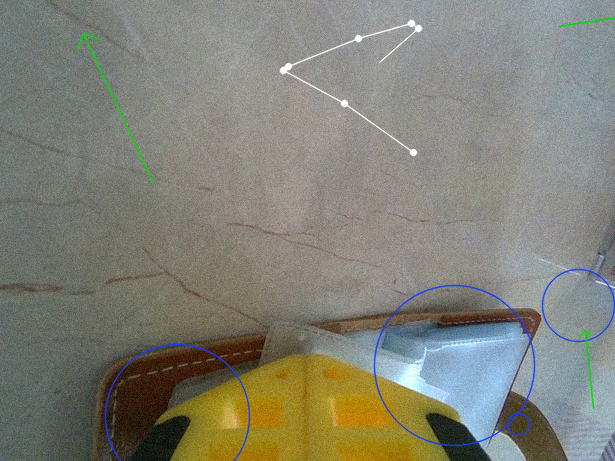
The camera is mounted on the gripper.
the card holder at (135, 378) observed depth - 7.1 cm.
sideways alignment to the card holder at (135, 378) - Left: 3.2 cm.
